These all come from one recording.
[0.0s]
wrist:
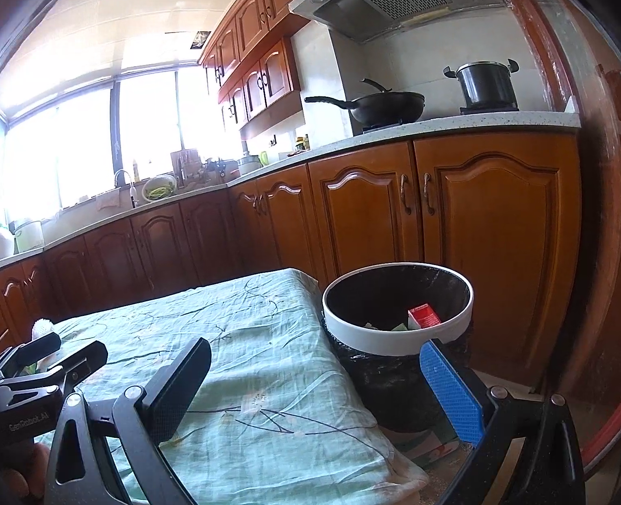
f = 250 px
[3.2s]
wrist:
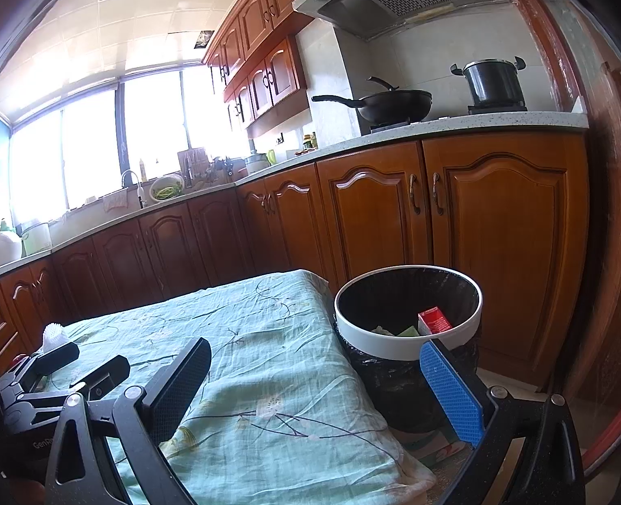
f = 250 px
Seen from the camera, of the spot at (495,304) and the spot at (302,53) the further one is the spot at (302,53).
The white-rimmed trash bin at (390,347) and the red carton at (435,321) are 0.111 m apart.
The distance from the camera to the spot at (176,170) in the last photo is 1.894 m.
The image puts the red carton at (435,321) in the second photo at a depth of 0.302 m.
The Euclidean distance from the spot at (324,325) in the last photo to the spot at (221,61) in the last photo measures 2.410 m.
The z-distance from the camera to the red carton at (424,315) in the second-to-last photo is 0.308 m.
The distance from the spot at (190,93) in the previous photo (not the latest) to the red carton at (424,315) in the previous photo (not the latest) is 2.781 m.
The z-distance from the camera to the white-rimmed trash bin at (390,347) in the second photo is 0.235 m.
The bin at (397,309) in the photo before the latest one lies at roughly 0.408 m from the camera.
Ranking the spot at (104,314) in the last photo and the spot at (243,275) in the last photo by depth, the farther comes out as the spot at (243,275) in the last photo.
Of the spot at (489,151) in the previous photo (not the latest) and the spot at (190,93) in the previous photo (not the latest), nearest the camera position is the spot at (489,151) in the previous photo (not the latest).
